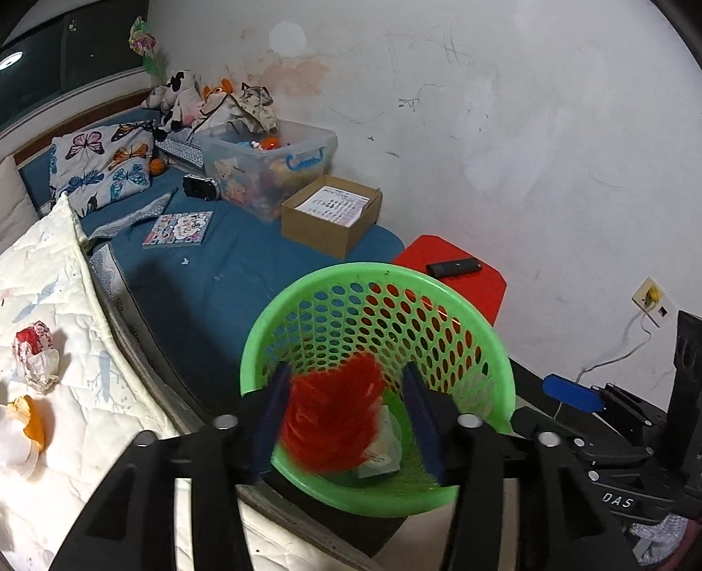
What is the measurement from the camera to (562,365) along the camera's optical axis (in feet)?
2.429

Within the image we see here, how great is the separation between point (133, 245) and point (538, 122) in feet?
3.845

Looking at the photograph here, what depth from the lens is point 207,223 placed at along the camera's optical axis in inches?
31.11

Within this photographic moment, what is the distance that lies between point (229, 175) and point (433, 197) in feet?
2.081

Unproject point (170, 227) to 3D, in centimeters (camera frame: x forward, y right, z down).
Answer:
(75.7, -57.4, -19.0)

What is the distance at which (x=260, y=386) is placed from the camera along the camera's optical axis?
22.2 cm

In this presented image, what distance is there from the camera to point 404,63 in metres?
0.587

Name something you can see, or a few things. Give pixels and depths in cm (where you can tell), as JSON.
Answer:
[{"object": "green perforated basket", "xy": [491, 347], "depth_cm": 27.9}, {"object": "crumpled red-white wrapper", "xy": [35, 352]}, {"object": "blurred red mesh net", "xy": [336, 420]}, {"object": "cardboard box", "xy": [331, 219]}, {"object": "book", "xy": [177, 230], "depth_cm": 75.3}, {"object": "white quilt", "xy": [70, 283]}]

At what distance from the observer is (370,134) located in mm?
778

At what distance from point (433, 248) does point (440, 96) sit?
41.7 centimetres

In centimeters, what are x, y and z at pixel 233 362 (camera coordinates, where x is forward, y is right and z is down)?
(50.9, -23.1, 15.1)

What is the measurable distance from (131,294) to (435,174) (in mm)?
887

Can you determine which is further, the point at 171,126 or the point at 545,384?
the point at 171,126

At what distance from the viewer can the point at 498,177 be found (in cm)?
62.9

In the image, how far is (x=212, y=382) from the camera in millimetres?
471

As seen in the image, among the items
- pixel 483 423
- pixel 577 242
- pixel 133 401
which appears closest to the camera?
pixel 483 423

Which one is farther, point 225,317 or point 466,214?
point 466,214

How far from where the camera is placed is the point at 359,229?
0.778 meters
